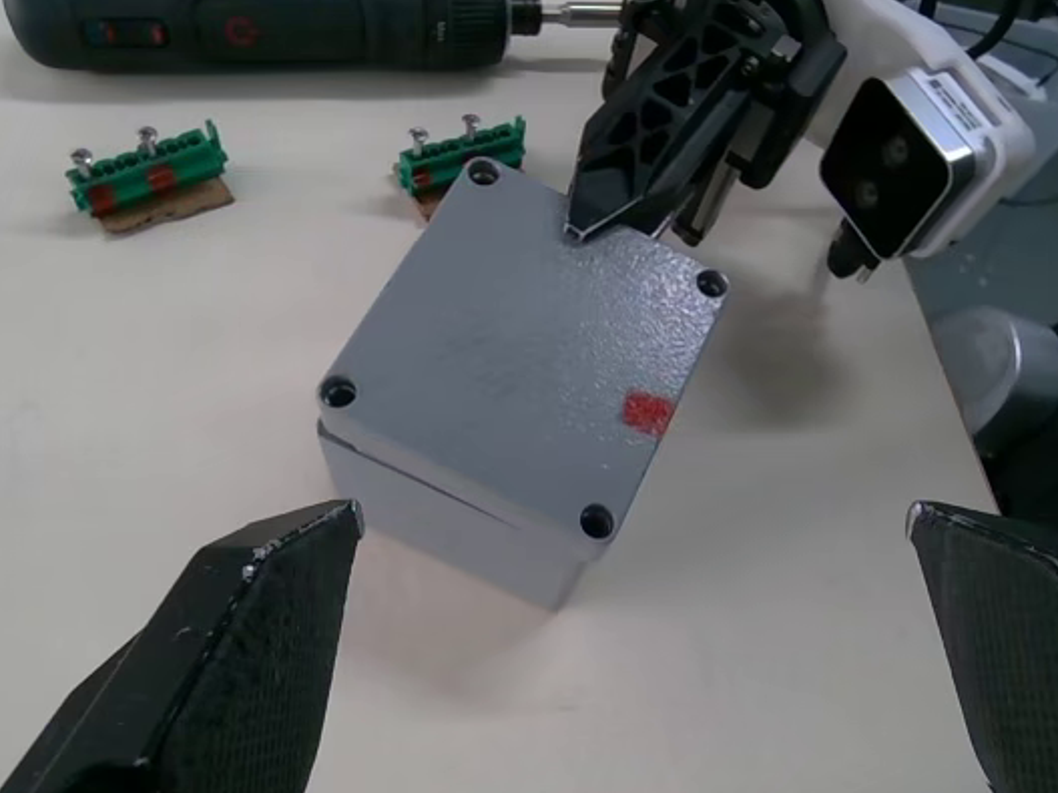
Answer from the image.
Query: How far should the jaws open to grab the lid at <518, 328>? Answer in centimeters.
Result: 6.8
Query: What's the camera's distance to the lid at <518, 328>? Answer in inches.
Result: 6.9
